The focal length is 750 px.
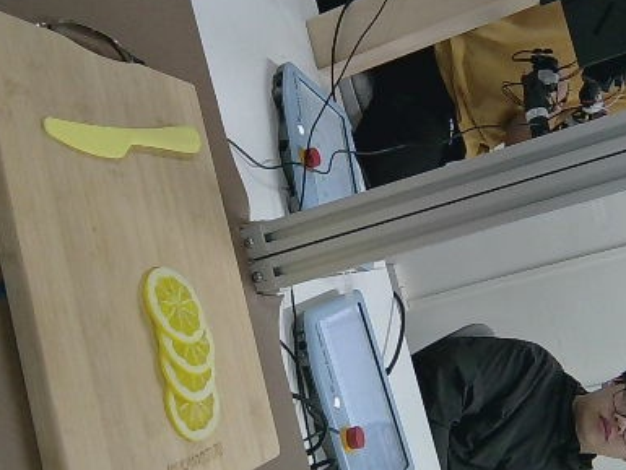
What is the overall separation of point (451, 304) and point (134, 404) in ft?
7.166

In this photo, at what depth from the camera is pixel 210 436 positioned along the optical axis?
0.551 meters

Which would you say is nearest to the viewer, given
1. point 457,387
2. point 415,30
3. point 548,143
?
point 548,143

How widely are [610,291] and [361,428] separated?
1634 mm

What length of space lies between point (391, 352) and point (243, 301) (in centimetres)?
66.7

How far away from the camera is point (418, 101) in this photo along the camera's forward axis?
1623 millimetres

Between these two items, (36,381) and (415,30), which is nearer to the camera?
(36,381)

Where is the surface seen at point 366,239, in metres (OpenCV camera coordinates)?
(0.047, 0.004, 0.651)

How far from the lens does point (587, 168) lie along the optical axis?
0.580 meters

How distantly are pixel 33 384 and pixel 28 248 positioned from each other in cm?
7.8

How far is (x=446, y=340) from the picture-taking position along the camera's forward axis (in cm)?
161.0

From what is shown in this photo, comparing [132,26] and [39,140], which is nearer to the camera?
[39,140]

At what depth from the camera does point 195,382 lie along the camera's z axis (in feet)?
1.761

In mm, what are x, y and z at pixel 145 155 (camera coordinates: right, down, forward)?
(-125, -59, 577)

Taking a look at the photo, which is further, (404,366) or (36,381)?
(404,366)

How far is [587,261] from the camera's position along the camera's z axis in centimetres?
240.6

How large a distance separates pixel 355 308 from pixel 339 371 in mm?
136

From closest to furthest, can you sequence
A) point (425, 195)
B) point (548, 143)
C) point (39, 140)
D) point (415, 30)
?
1. point (39, 140)
2. point (548, 143)
3. point (425, 195)
4. point (415, 30)

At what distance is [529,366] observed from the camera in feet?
5.040

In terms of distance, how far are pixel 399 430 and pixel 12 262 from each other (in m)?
0.808

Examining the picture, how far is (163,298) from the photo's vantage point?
0.538m

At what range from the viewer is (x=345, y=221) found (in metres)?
0.659

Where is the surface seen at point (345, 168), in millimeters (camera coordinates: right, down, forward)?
(54, -109, 1239)
